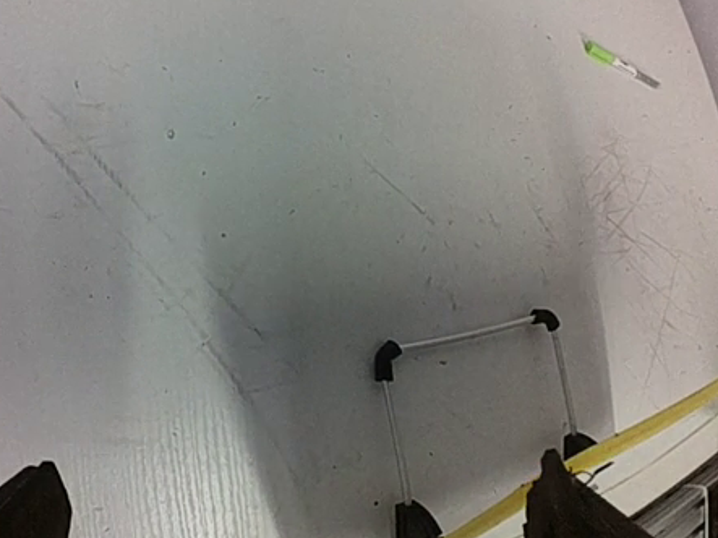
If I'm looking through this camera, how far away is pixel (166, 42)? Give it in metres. It's roughly 0.299 m from the lens.
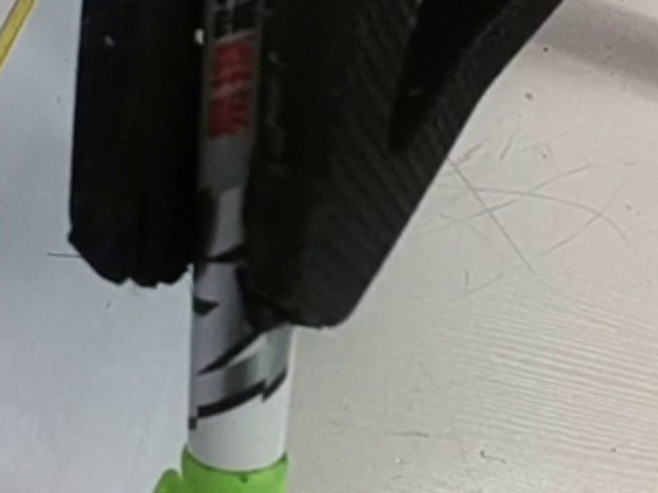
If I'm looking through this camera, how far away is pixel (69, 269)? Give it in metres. It's roughly 0.262 m from the lens.
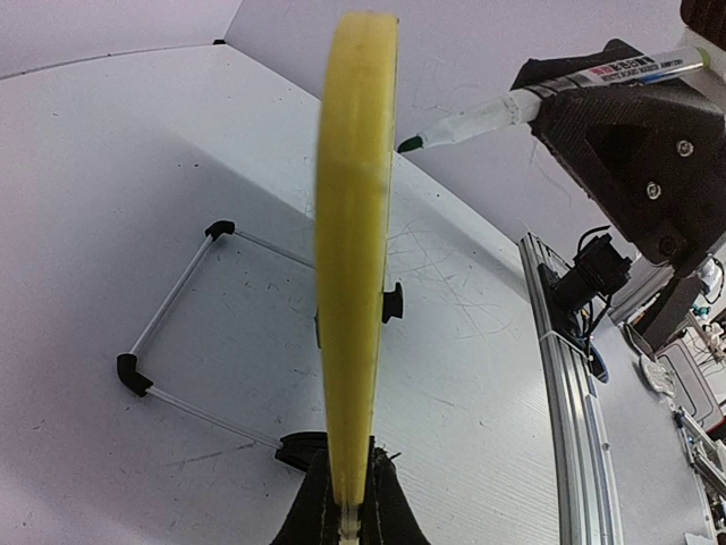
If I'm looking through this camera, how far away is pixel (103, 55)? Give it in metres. It's roughly 0.428 m from the lens.
